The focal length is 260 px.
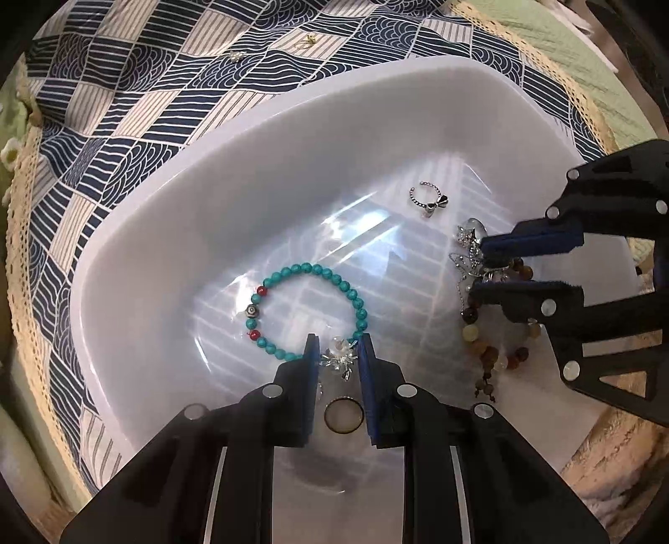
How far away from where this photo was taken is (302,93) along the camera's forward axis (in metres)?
0.09

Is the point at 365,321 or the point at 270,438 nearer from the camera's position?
the point at 270,438

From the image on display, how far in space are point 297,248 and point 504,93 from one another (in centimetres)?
16.9

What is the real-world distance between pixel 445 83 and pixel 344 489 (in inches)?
9.75

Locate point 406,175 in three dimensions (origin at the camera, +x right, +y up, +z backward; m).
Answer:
(0.049, 0.068, -0.156)

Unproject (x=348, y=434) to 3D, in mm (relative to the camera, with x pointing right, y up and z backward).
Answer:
(9, -88, -126)

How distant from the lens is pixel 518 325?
0.445 ft

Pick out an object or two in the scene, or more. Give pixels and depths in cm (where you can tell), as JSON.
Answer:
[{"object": "blue patterned cloth", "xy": [125, 105]}, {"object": "turquoise bracelet", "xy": [309, 310]}, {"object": "plain ring", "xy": [344, 415]}, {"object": "white tub", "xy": [175, 260], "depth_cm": 10.8}, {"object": "brown bead bracelet", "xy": [497, 347]}]

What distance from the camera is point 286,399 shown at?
7.6cm

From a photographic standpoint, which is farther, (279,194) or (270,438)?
(279,194)

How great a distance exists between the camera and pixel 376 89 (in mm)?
94

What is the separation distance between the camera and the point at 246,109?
0.17 m

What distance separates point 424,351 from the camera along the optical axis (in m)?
0.14

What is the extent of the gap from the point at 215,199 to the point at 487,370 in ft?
0.56

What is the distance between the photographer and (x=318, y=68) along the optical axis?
187 mm

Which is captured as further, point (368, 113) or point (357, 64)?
point (357, 64)

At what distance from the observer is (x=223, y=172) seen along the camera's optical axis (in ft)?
0.30

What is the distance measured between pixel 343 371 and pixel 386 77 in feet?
0.49
